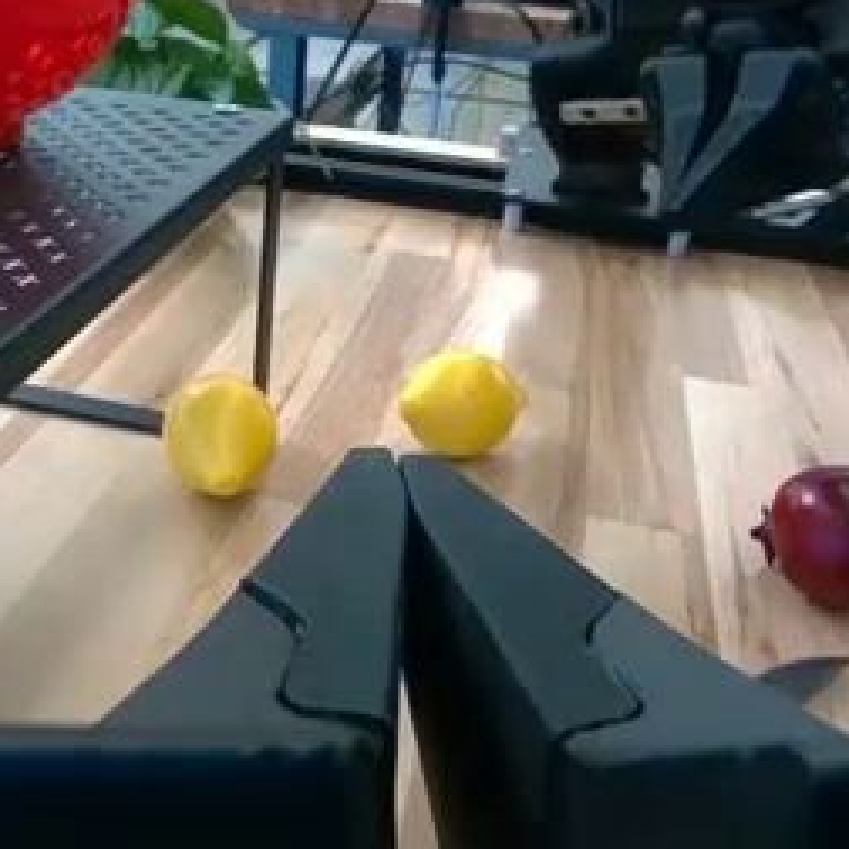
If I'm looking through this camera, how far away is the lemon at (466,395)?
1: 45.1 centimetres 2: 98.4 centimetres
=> 1
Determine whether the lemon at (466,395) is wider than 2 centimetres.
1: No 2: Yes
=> 2
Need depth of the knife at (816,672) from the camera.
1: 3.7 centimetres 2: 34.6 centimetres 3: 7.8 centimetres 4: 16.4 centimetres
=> 2
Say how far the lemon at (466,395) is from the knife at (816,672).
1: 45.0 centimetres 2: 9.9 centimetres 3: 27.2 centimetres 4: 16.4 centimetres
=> 4
